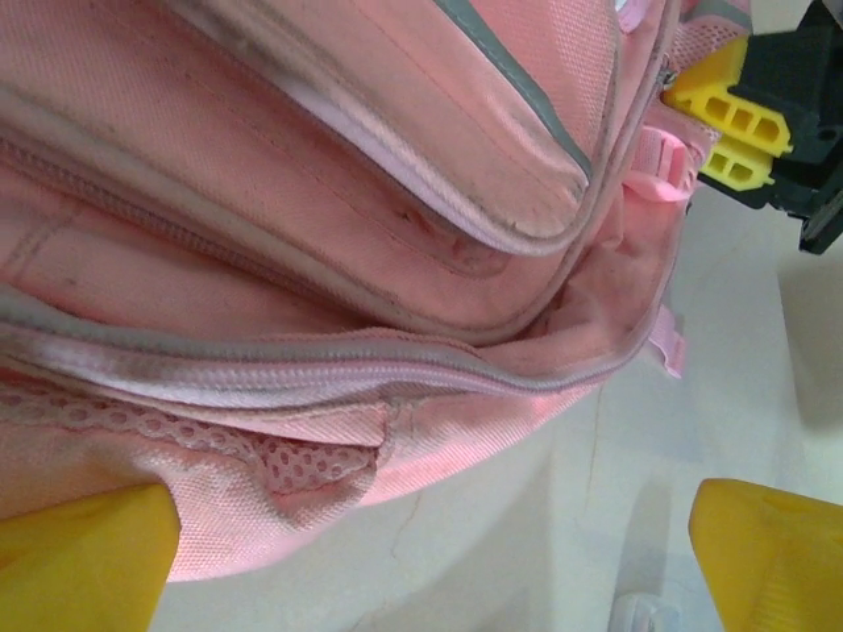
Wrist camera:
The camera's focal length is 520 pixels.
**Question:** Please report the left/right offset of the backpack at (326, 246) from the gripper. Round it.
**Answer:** left: 1 inch

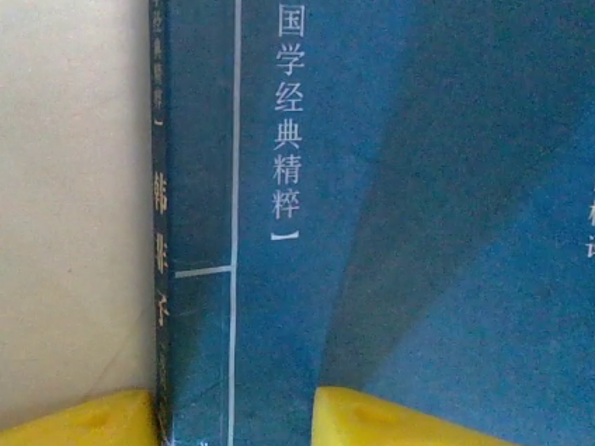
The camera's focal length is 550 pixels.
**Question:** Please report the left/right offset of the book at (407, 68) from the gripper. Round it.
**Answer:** right: 1 inch

